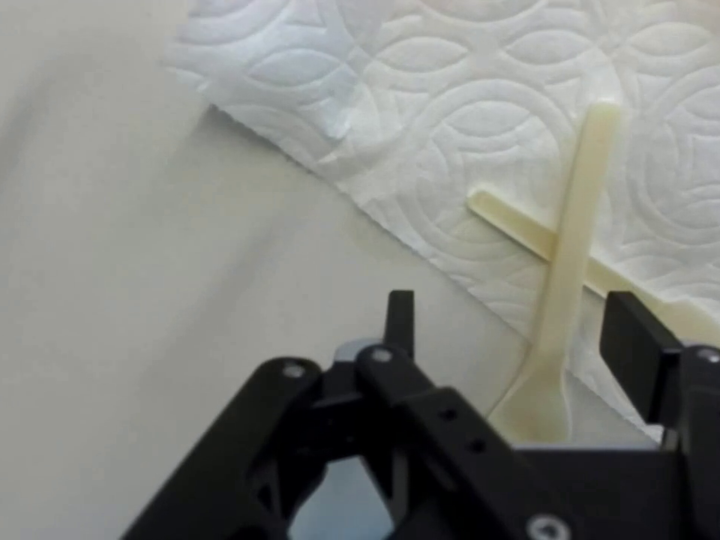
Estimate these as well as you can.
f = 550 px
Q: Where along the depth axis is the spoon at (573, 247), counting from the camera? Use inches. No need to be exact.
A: 7 in
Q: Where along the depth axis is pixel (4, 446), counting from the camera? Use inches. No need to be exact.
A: 8 in
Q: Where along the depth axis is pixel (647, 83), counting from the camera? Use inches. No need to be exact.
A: 6 in
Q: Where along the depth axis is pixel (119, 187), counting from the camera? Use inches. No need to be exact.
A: 7 in
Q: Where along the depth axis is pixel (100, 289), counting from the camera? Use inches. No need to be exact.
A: 7 in
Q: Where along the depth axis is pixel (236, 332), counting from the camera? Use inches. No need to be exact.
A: 7 in
